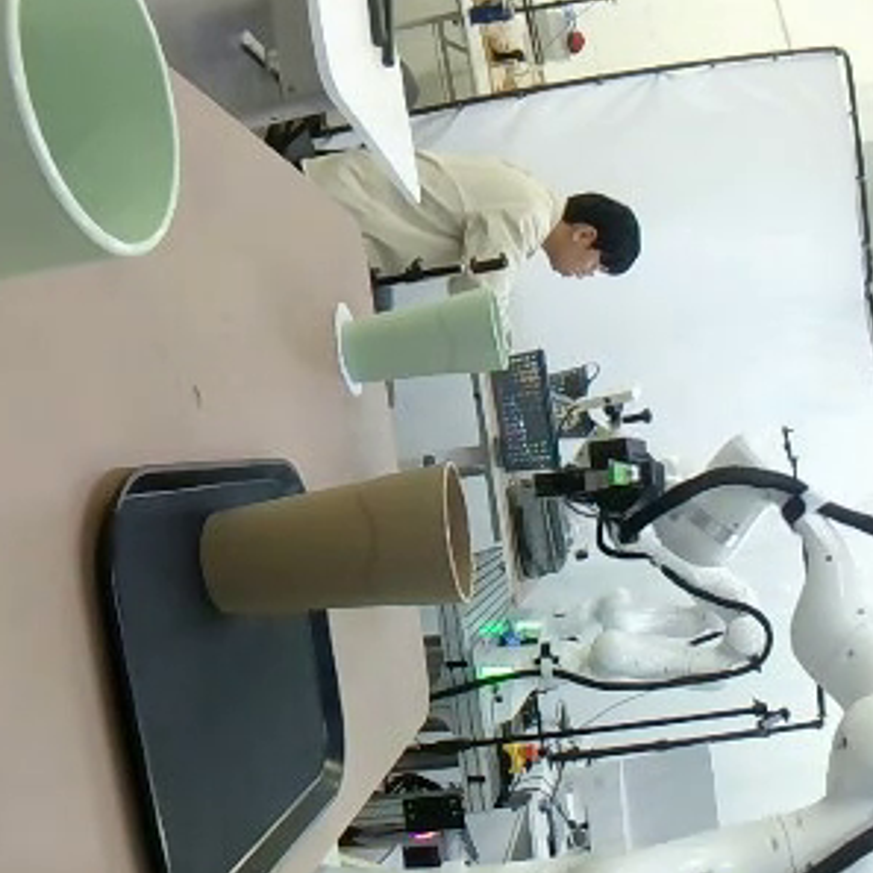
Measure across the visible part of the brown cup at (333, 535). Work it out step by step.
Real size ≈ 7.1 cm
Opposite edges: (328, 488), (343, 607)
Size in the image = √((343 − 328)² + (607 − 488)²) = 120 px
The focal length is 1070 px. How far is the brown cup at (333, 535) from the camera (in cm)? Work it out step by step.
Distance = focal length × real size ÷ size in the image = 1070 × 7.1 ÷ 120 = 63.3 cm
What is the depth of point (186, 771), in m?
0.58
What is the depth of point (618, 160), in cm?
342.8
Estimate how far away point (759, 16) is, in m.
3.70
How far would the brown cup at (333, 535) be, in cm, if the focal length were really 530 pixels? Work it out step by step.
Distance = focal length × real size ÷ size in the image = 530 × 7.1 ÷ 120 = 31.4 cm
